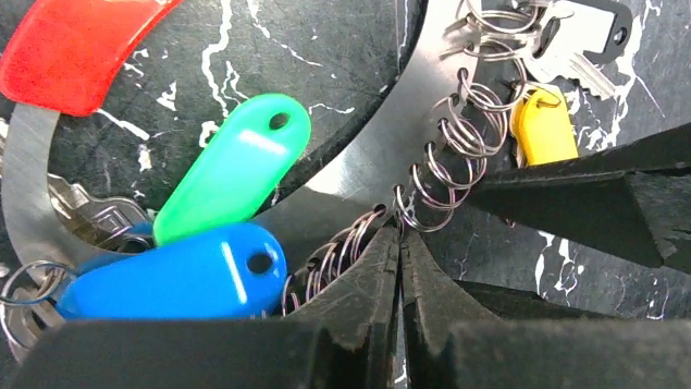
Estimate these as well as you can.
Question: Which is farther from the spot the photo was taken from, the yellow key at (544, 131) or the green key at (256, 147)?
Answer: yellow key

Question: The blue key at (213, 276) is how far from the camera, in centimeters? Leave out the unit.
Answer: 10.6

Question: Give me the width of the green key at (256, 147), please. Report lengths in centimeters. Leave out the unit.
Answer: 1.8

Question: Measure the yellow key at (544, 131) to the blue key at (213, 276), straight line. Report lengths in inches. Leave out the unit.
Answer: 4.6

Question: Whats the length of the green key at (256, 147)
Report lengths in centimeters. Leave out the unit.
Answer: 4.0

